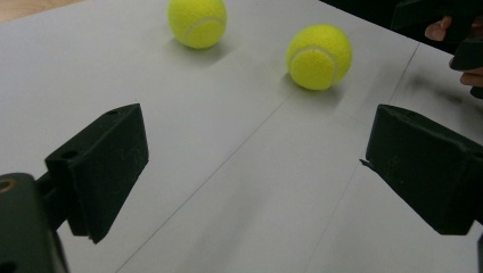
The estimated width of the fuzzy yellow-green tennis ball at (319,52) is 6.3 cm.
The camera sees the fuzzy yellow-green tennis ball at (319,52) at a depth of 23.3 cm.
